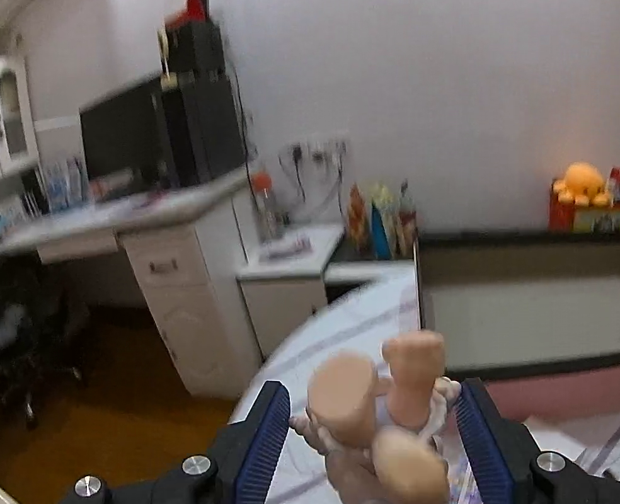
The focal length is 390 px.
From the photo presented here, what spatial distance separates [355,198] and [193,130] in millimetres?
605

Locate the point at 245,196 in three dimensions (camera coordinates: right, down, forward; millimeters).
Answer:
(-240, -206, 1411)

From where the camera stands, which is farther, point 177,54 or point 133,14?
point 133,14

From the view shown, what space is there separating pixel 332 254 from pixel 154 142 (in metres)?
0.851

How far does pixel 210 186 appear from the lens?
1.282m

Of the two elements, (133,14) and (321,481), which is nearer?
(321,481)

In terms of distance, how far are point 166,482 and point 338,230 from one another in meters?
1.441

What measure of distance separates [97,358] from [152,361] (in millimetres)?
414

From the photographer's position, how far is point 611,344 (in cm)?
30.7

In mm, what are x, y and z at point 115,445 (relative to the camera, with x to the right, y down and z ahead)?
(-780, 706, 1229)

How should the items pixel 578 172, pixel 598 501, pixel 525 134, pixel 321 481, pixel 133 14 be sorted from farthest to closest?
pixel 133 14 > pixel 525 134 > pixel 578 172 > pixel 321 481 > pixel 598 501

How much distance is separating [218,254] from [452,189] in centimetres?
88.2

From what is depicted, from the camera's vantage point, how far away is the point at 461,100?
4.122 feet

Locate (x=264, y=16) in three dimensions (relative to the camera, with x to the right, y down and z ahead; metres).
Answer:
(-0.208, -0.912, 1.301)

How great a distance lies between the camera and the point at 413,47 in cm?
122.3

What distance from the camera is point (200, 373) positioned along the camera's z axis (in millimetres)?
1400

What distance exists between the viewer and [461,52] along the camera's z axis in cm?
118.1

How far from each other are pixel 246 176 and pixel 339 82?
48.8cm

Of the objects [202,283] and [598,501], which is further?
[202,283]

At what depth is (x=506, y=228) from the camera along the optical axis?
1392mm

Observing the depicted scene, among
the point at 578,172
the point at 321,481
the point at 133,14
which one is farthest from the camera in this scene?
the point at 133,14

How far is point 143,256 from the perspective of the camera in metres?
1.204

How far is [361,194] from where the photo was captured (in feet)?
4.464
